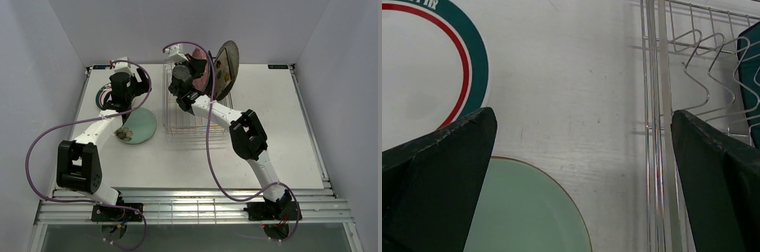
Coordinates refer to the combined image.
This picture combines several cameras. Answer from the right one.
**Question:** Is the rack @ column 661, row 68 leftward or rightward of the gripper?
**Answer:** right

**Question:** What's the approach-axis offset to the white teal-rimmed plate @ column 394, row 68 from the fingertips? Roughly is fine.
**Answer:** approx. 12 centimetres

**Question:** Compute the lateral displacement of the white teal-rimmed plate @ column 394, row 68 from the center of the fingertips. Roughly is fine.
**Answer:** left 19 centimetres

**Question:** From the fingertips, how far forward (along the gripper axis) is the rack @ column 661, row 68? Roughly is fine.
**Answer:** approx. 11 centimetres

**Question:** left or right of the jaws: the mint plate @ column 522, row 224
**Answer:** left

